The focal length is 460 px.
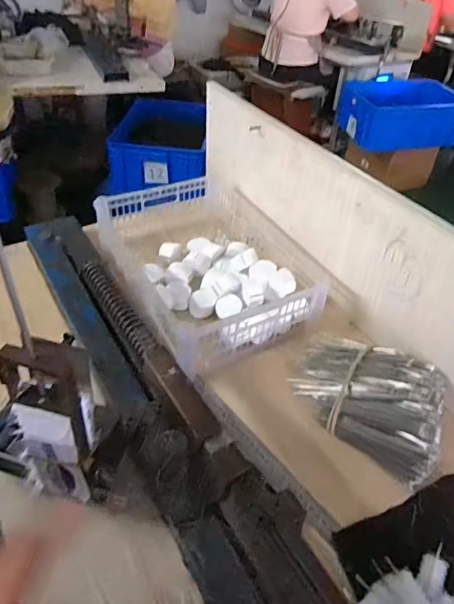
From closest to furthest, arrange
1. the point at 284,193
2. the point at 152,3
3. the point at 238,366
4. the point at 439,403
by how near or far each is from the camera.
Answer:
the point at 439,403
the point at 238,366
the point at 284,193
the point at 152,3

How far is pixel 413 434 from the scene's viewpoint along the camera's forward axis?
62.0cm

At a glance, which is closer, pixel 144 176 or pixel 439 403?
pixel 439 403

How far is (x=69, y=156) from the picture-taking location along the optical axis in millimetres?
2606

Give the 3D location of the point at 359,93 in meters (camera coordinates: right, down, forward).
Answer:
(0.767, -1.205, 2.509)

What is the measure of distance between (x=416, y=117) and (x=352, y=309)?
209.2 centimetres

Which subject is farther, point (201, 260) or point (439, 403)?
point (201, 260)

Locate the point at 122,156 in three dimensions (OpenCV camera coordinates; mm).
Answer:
(-460, -646, 1988)

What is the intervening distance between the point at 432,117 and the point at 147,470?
2540 millimetres

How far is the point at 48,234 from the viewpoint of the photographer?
0.923m

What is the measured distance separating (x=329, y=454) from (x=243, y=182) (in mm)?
583

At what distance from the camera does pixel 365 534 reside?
1.873ft

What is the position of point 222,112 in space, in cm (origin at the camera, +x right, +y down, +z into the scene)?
(-0.9, -40.9, 95.1)

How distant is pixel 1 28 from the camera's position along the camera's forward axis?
203.2cm

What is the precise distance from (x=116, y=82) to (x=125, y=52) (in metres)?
0.311

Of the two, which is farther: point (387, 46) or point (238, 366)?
point (387, 46)

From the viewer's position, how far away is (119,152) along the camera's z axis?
198.7cm

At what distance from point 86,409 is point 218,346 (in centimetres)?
28.7

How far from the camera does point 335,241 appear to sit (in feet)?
2.613

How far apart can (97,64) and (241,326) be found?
5.213 feet

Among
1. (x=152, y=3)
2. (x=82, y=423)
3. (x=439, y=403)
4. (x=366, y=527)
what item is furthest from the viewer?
(x=152, y=3)

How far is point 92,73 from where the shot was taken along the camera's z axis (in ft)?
5.952

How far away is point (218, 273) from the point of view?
84.0cm
